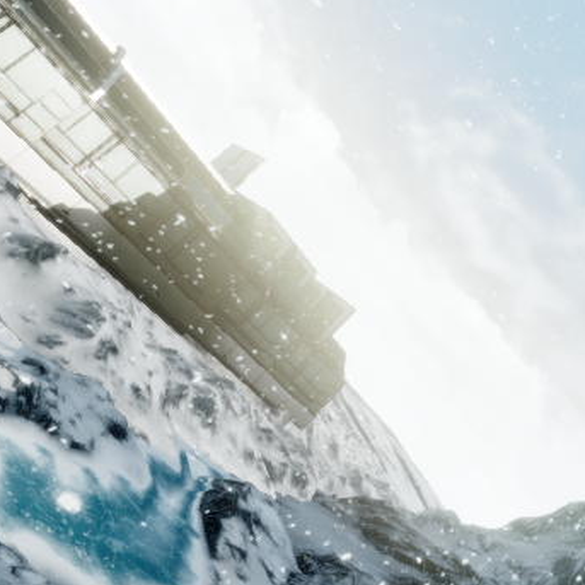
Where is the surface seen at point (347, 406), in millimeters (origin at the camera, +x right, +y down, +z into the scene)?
(4784, 9212, 46401)

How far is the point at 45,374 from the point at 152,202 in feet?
27.3

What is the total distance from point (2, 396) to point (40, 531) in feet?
5.70

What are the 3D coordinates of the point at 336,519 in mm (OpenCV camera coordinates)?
(1460, 6754, 17379)

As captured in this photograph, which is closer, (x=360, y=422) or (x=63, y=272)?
(x=63, y=272)

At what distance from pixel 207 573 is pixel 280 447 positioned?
357 inches

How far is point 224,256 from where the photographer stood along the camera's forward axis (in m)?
17.8

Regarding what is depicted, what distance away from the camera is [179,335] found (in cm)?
1823

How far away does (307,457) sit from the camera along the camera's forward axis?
18.6m

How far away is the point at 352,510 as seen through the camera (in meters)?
18.7

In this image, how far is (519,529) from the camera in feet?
113

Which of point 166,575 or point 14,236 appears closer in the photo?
point 166,575

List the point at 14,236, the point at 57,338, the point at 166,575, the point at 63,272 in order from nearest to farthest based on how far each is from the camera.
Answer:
the point at 166,575
the point at 57,338
the point at 14,236
the point at 63,272

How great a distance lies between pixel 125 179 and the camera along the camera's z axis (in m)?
15.4

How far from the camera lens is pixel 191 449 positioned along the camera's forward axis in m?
13.1

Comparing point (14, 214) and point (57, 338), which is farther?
point (14, 214)

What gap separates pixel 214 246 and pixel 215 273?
0.95 metres

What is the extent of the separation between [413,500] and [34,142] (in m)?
38.8

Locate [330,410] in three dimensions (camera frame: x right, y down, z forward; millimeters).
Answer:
(2678, 7521, 36934)

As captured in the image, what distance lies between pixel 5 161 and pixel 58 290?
4784 millimetres

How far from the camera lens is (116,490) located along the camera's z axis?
341 inches

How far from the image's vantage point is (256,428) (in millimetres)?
16937

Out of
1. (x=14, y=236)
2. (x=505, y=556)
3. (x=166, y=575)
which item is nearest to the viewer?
(x=166, y=575)
